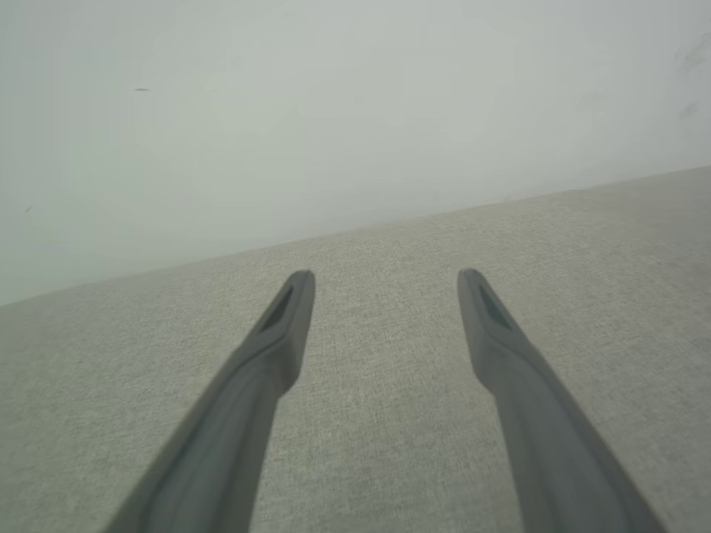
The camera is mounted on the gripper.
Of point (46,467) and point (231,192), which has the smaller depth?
point (46,467)
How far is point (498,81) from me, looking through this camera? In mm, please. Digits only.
507
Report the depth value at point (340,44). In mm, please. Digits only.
467
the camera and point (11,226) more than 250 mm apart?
Yes.
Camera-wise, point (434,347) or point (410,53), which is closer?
point (434,347)
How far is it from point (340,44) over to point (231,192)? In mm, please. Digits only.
256
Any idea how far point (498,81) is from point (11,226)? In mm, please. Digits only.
735
